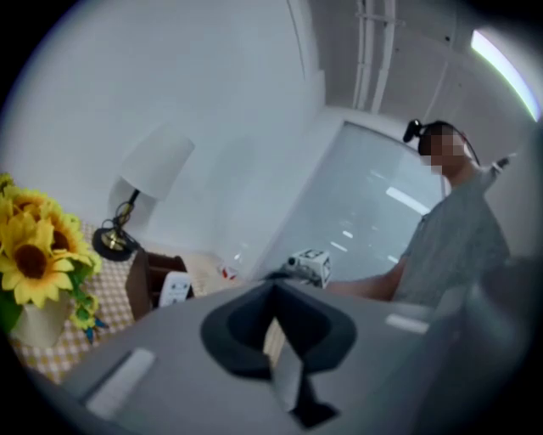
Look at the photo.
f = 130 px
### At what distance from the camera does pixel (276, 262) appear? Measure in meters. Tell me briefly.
The camera is 0.714 metres from pixel (276, 262).

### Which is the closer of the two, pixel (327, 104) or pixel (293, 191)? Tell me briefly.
Pixel (293, 191) is nearer the lens.

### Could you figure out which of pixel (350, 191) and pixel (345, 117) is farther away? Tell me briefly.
The more distant is pixel (345, 117).

